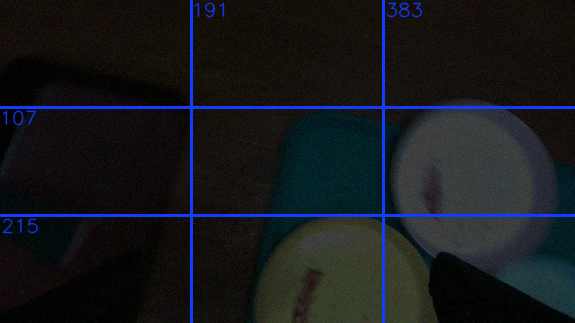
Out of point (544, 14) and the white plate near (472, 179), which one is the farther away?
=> Point (544, 14)
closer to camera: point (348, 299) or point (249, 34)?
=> Point (348, 299)
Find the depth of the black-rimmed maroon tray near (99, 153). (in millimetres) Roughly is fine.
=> Approx. 311mm
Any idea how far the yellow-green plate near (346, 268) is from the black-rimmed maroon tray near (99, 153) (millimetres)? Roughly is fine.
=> Approx. 292mm
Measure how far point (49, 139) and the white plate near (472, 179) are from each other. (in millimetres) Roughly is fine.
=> Approx. 470mm
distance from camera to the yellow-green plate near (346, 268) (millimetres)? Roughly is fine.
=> Approx. 312mm
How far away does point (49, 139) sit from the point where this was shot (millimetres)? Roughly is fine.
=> Approx. 308mm
